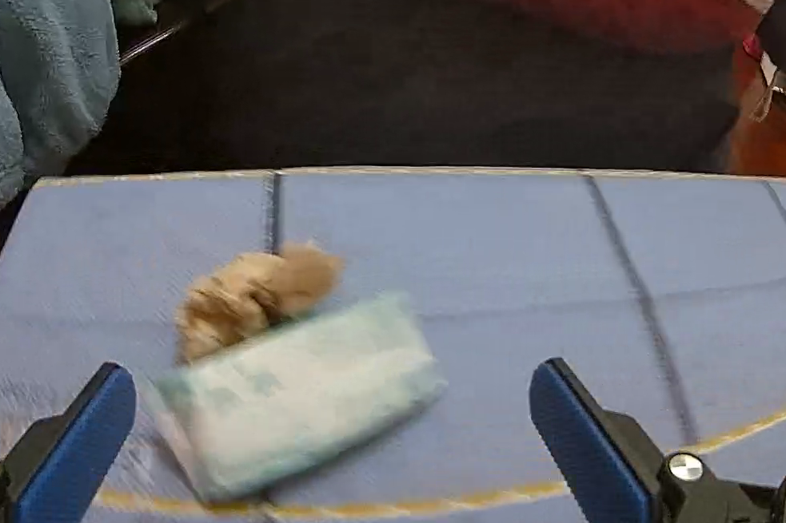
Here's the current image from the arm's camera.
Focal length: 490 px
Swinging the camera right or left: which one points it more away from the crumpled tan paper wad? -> right
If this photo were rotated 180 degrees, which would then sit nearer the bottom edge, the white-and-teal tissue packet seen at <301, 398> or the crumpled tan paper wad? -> the crumpled tan paper wad
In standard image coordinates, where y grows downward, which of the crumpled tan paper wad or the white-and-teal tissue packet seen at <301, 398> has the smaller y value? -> the crumpled tan paper wad
